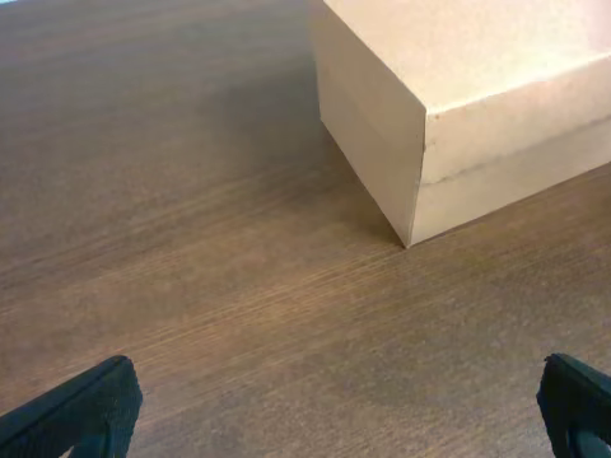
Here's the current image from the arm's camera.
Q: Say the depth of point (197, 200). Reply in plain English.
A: That's 28.1cm.
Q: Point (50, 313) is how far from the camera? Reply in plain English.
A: 24.1cm.
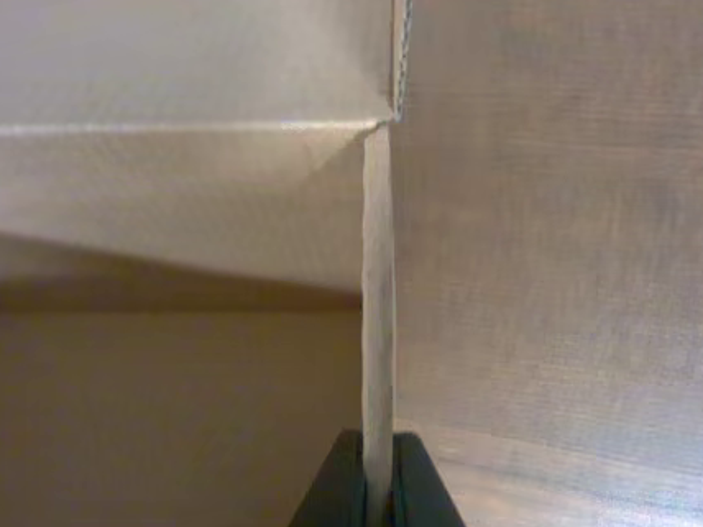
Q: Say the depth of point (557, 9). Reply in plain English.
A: That's 27.2cm.
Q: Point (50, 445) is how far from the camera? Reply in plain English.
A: 19.0cm.
